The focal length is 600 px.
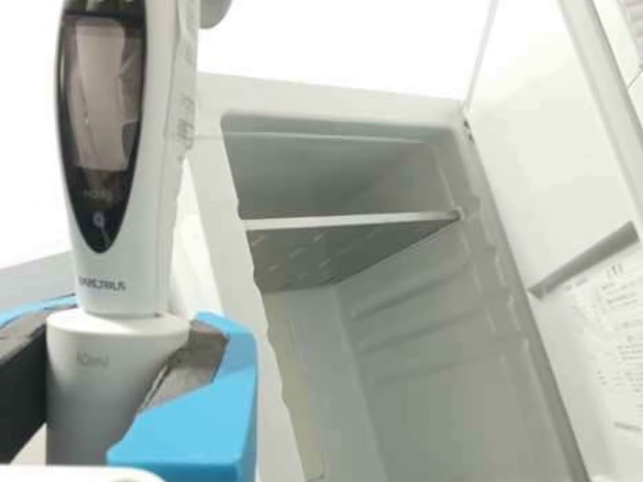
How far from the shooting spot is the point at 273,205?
672 millimetres

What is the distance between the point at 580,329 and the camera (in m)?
0.468

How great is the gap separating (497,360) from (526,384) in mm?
36

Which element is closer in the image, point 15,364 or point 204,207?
point 15,364

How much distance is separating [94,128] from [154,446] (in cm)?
5.9

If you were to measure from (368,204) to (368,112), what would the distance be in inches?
6.67

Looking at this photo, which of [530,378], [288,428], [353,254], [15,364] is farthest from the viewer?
[353,254]

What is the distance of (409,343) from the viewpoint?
671mm

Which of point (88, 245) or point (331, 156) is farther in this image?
point (331, 156)

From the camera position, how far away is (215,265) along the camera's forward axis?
0.423m

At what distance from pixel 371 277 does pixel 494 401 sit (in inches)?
8.38

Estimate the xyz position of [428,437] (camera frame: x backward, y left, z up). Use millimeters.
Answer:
(-644, -117, -214)

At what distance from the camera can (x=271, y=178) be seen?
0.605m

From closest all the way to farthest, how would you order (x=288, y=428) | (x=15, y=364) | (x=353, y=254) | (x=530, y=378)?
(x=15, y=364), (x=288, y=428), (x=530, y=378), (x=353, y=254)

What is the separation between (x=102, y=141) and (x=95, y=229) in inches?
0.64

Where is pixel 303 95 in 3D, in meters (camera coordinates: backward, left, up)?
(-0.516, 0.015, 0.123)

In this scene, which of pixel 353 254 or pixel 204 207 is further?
pixel 353 254

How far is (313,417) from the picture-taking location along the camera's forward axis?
2.287 ft

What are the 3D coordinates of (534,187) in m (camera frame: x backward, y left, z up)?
(-0.476, -0.166, 0.041)

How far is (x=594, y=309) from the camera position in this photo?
437 millimetres

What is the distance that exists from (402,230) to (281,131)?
0.530 ft

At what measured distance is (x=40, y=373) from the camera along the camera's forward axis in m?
0.113

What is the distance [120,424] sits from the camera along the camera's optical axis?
0.114 metres
